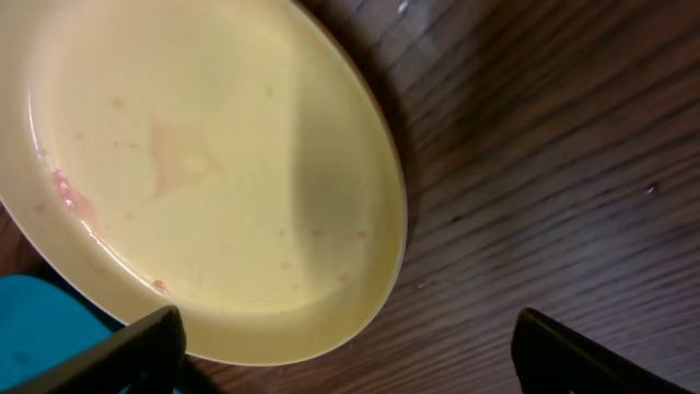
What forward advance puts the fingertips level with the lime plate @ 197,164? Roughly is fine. 0.07m
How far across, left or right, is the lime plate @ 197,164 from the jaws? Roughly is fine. 0.06m left
